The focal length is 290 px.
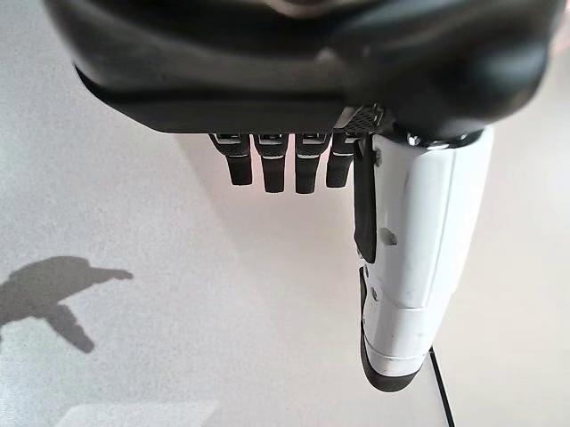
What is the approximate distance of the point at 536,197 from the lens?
1339 mm

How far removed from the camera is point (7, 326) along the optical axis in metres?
0.46

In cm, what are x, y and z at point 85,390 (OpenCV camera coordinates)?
(-36.1, 31.1, 49.8)

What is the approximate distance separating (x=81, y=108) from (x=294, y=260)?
0.76 metres

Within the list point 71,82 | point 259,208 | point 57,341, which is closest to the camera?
point 57,341

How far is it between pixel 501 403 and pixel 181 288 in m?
1.38

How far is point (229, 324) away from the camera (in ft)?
2.49

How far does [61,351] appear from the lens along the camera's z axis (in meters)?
0.49

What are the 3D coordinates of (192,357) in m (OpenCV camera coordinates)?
(-0.229, 0.333, 0.657)

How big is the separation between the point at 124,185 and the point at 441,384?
159.6cm

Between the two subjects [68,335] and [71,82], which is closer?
[68,335]

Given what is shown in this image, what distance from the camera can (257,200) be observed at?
103.9 centimetres

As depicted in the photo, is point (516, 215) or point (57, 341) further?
point (516, 215)

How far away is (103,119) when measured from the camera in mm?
715

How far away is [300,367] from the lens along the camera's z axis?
34.34 inches

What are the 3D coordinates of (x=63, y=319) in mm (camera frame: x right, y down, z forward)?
(-409, 195, 513)

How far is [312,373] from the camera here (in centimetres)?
89.7

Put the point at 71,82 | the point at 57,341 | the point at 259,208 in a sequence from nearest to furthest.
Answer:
the point at 57,341, the point at 71,82, the point at 259,208

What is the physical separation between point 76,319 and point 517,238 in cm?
163.7

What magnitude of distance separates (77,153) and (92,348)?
40.6 cm

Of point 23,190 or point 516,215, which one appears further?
point 516,215

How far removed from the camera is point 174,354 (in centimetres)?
62.9

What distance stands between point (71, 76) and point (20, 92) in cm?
13.0
